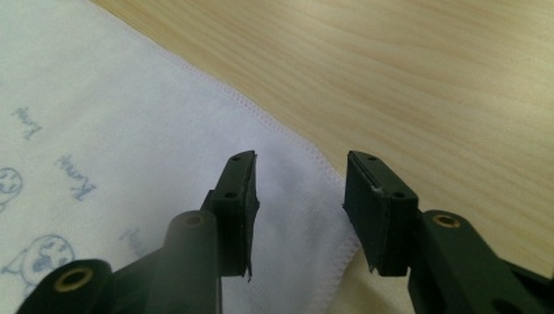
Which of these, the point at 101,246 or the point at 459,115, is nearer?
the point at 101,246

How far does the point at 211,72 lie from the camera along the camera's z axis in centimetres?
17.2

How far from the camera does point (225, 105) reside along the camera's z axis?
0.528 ft

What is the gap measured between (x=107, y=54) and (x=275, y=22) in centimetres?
11.6

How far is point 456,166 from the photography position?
13.0 cm

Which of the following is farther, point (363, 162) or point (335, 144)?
point (335, 144)

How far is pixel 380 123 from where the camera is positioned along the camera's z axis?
0.145m

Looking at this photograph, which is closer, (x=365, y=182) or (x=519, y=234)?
(x=365, y=182)

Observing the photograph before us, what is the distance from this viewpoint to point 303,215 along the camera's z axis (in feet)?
0.363

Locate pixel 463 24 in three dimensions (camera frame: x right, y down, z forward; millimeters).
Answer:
(114, -81, 172)

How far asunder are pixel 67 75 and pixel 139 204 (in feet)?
0.404

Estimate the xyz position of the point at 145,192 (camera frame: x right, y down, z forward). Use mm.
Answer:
(-62, 17, 134)

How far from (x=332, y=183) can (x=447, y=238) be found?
0.185 feet

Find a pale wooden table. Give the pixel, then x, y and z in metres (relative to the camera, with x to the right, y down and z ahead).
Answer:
(423,79), at (0.081, -0.043, 0.155)

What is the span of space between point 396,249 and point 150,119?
145 millimetres

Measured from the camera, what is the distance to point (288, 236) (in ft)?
0.378

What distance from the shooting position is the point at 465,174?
5.05 inches

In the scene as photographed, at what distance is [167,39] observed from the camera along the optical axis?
7.45 inches
